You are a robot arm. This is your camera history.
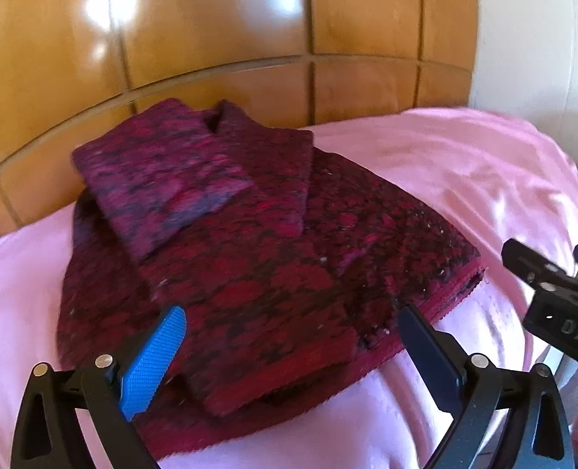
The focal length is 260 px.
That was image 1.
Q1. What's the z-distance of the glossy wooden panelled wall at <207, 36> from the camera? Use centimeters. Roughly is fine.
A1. ~35 cm

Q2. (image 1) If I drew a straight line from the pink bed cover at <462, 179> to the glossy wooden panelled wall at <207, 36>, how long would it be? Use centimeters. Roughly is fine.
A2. ~49 cm

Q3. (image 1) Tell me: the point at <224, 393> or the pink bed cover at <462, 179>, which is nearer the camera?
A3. the point at <224, 393>

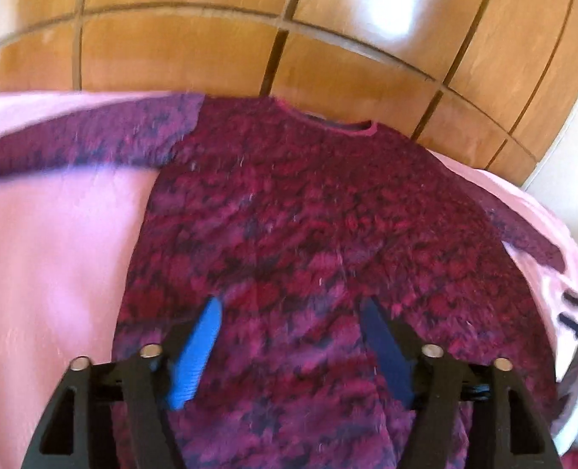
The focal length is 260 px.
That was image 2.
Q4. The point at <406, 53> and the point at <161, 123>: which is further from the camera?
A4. the point at <406, 53>

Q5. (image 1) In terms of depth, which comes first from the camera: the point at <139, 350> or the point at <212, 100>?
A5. the point at <139, 350>

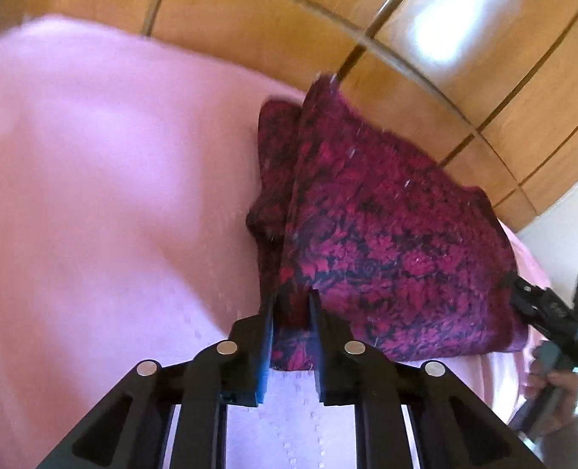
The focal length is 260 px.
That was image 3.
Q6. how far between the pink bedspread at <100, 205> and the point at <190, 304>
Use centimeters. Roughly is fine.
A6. ~10 cm

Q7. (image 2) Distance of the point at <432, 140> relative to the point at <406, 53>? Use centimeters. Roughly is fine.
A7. ~25 cm

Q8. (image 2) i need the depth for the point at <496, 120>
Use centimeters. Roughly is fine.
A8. ~52 cm

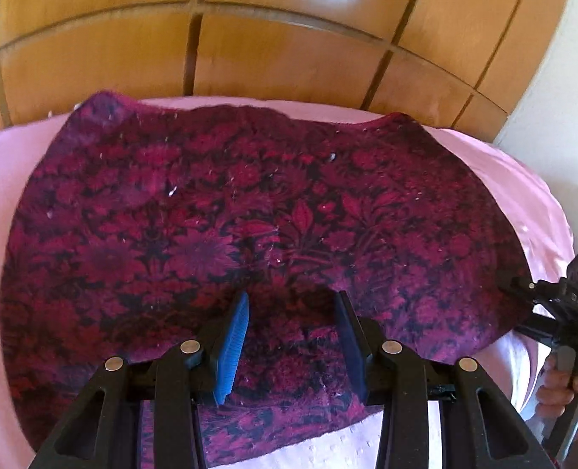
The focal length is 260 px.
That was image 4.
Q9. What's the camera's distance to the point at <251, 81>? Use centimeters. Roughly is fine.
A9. ~40 cm

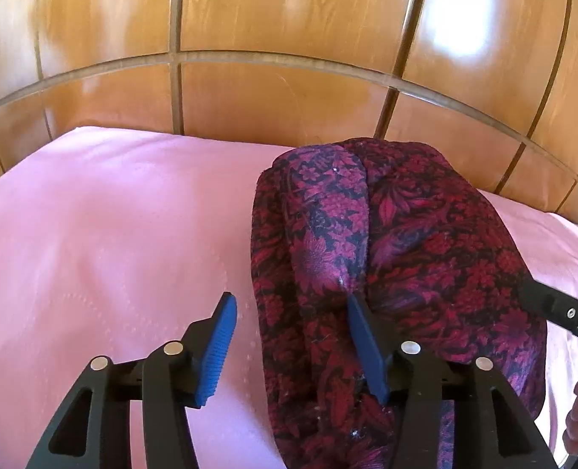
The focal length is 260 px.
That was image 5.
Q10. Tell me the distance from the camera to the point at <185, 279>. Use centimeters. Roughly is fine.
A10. ~23 cm

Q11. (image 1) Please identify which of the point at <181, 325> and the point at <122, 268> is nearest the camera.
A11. the point at <181, 325>

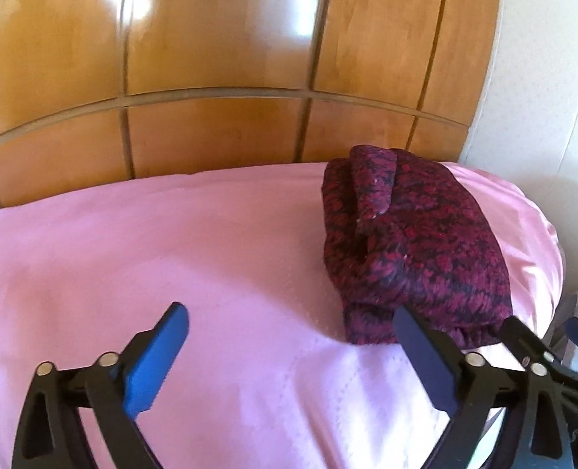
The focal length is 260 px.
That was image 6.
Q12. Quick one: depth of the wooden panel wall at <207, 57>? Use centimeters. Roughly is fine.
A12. ~39 cm

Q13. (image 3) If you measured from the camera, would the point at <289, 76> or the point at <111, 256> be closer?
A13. the point at <111, 256>

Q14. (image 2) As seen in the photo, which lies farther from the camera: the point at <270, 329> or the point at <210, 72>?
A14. the point at <210, 72>

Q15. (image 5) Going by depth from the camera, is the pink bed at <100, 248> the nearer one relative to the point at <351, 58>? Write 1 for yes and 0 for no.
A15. 1

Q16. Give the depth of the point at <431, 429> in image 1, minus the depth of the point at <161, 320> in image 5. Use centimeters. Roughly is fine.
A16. -8 cm

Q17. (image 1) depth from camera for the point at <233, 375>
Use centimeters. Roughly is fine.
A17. ~11 cm

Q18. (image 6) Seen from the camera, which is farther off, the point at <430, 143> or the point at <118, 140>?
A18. the point at <430, 143>

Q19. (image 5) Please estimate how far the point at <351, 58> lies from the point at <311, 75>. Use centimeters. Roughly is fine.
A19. ~8 cm

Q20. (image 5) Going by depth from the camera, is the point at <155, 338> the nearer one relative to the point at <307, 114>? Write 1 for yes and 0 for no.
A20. 1

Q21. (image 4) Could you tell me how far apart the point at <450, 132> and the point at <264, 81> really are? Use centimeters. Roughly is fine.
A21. ~55 cm

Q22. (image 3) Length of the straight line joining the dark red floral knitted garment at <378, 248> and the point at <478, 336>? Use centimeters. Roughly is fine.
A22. ~14 cm

